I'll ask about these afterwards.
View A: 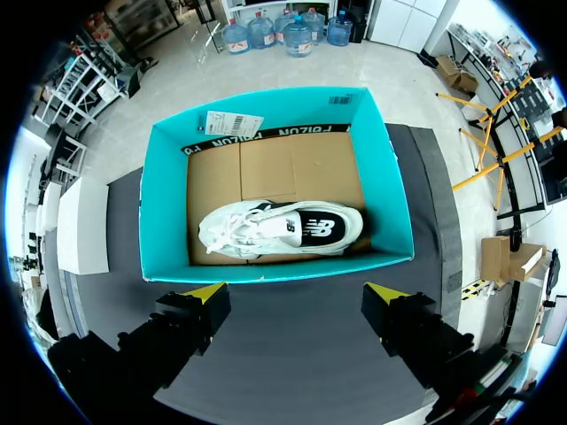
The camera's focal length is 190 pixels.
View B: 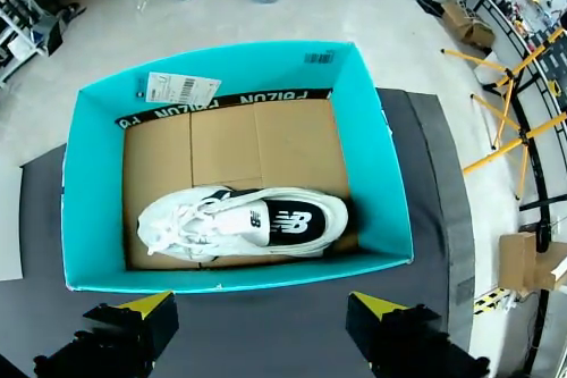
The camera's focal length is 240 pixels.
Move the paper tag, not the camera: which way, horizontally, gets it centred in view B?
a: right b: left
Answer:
a: right
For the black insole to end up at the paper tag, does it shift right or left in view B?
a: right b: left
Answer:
b: left
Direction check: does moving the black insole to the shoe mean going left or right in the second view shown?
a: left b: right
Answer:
a: left
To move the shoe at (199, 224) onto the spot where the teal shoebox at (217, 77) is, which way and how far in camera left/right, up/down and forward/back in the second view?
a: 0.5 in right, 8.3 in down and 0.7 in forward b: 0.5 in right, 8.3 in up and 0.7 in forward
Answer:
b: 0.5 in right, 8.3 in up and 0.7 in forward
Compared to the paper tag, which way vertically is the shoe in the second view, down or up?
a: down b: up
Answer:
a: down
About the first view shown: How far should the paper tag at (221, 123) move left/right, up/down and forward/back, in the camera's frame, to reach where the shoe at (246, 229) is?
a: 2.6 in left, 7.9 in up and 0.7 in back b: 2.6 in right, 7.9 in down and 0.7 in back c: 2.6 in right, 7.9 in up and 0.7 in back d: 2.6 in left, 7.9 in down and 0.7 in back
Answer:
b: 2.6 in right, 7.9 in down and 0.7 in back
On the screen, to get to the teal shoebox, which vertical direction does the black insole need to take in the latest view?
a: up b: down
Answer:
a: up
